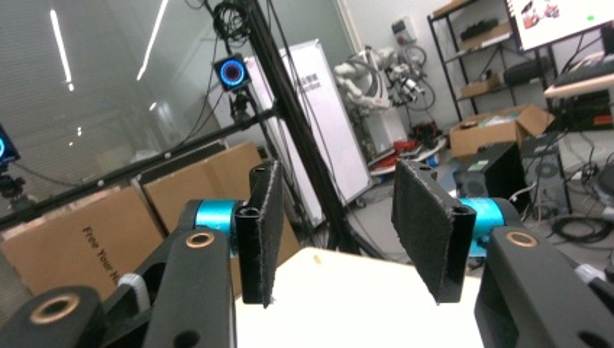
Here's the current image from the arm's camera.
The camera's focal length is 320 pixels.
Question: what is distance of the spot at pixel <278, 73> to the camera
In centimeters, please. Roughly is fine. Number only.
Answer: 147

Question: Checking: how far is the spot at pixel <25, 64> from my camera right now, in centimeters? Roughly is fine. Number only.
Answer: 215

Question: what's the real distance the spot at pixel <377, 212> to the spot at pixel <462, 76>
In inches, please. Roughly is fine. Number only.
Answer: 67

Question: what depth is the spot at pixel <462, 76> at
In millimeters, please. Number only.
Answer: 3049

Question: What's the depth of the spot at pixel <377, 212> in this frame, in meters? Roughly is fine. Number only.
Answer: 2.44

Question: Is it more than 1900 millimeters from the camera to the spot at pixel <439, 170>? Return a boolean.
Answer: true

